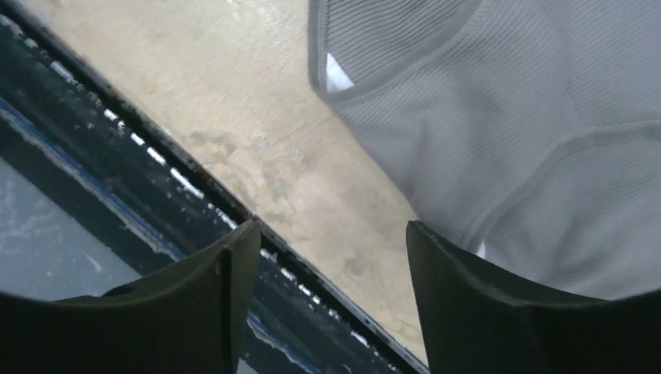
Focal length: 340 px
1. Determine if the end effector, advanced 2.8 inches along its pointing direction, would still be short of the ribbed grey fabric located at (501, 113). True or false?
false
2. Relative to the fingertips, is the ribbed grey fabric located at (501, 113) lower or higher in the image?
higher
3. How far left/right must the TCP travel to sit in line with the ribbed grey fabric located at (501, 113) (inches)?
right 2.7
